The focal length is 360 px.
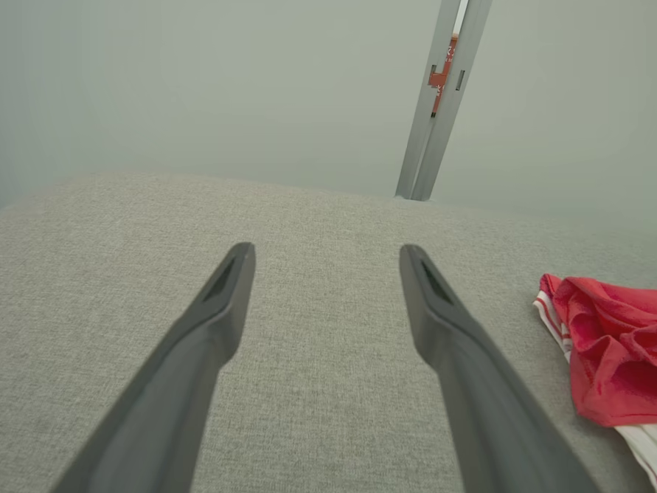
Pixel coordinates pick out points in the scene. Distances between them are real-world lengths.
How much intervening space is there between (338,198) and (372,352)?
240 millimetres

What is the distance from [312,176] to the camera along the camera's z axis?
2.503 ft

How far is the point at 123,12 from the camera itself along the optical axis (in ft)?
1.954

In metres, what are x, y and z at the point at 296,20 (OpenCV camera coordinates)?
(-0.054, -0.394, 0.601)

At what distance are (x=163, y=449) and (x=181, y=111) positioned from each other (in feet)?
2.460

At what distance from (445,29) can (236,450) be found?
2.257ft

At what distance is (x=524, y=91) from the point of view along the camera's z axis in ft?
2.161

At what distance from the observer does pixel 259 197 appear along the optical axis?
0.415 metres

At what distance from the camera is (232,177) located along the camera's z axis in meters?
0.765

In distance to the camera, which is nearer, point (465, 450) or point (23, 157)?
point (465, 450)

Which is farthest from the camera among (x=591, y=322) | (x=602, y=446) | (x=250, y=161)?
(x=250, y=161)

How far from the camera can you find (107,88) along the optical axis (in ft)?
2.189

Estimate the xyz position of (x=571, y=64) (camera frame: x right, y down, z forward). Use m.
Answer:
(0.437, -0.327, 0.631)

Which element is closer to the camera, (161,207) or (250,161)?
(161,207)

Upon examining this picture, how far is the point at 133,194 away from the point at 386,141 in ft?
1.626

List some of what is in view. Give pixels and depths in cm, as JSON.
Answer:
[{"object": "garment", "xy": [652, 344], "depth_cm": 21.0}]

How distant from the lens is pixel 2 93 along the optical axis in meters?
0.674

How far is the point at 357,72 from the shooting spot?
0.648 metres
